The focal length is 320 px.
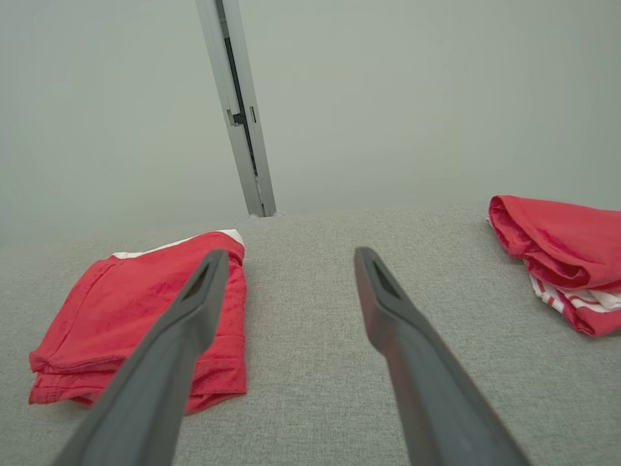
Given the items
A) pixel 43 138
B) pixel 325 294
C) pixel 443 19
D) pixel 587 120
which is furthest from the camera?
pixel 43 138

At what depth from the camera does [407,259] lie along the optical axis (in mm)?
354

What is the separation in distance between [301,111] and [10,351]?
24.70 inches

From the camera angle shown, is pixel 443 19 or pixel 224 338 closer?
pixel 224 338

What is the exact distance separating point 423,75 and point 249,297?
57.6cm

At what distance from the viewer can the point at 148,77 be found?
675mm

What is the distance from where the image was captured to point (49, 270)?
0.420 meters

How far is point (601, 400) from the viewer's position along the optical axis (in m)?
0.210

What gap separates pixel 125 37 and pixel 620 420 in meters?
0.900

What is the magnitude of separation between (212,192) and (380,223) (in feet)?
1.674

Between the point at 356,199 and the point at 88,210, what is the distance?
29.42 inches

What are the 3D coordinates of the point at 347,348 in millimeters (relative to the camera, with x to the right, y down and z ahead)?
(29, 92, 259)

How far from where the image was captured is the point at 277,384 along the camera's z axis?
0.237 m

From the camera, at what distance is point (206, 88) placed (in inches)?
26.87

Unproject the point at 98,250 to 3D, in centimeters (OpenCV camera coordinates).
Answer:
(-32.5, 2.7, 46.0)

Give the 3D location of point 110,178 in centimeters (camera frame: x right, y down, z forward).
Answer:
(-53.1, -14.4, 80.2)

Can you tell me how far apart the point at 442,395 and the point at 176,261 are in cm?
28.0

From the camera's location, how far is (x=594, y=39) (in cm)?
60.8

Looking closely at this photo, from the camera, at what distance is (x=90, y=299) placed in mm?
264

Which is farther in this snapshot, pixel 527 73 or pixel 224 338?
pixel 527 73

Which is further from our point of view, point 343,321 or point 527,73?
point 527,73

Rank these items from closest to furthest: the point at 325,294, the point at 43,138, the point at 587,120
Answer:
the point at 325,294 → the point at 587,120 → the point at 43,138

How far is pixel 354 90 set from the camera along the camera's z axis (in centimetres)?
66.9
